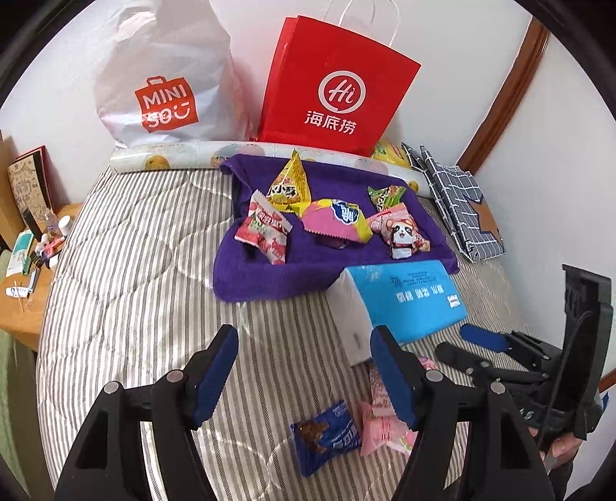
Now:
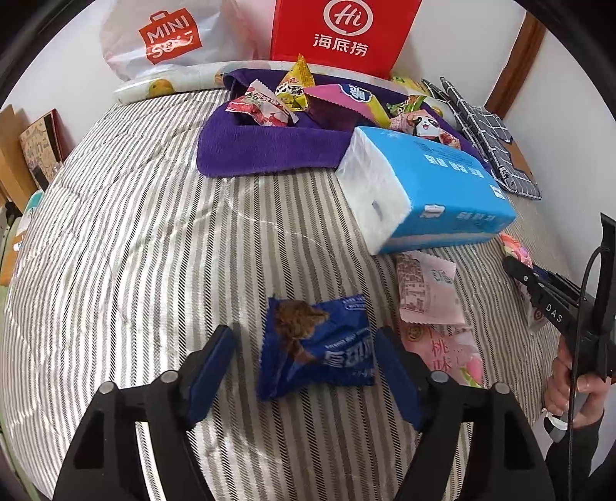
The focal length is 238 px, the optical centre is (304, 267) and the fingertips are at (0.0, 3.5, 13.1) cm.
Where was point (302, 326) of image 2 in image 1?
[314, 432]
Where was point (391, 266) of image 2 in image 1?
[364, 370]
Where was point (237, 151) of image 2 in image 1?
[248, 285]
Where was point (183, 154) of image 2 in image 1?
[196, 268]
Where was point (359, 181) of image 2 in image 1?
[344, 311]
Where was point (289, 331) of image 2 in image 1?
[307, 437]
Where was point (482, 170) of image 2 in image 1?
[443, 279]
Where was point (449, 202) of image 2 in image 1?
[409, 335]
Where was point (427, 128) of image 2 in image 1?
[403, 237]
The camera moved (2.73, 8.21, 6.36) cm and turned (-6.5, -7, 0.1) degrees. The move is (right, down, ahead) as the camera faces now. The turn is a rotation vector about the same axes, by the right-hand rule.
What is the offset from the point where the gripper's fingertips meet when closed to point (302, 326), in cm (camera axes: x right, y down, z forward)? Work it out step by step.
Match in image 1: (314, 432)
Lens distortion: too large to triangulate
Estimated depth ≈ 11.6 cm
Right of the camera = (x − centre x) × depth / focal length = (302 − 304) × 11.6 / 238 = -0.1 cm
Down from the camera = (y − centre y) × depth / focal length = (326 − 267) × 11.6 / 238 = 2.9 cm
From the fingertips = (right, down, depth) − fingertips = (-0.1, 2.9, 11.6) − (0.0, 3.5, 13.1) = (-0.1, -0.6, -1.5) cm
Between the fingers? yes
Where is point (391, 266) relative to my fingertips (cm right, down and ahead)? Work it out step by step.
Match in image 1: (364, 370)
Lens distortion: too large to triangulate
Estimated depth ≈ 16.4 cm
Right of the camera ≈ 6.3 cm
Down from the camera ≈ -0.1 cm
From the fingertips = (right, down, depth) − fingertips = (6.3, -0.1, 16.4) − (0.0, 3.5, 13.1) = (6.3, -3.6, 3.3) cm
Between the fingers? no
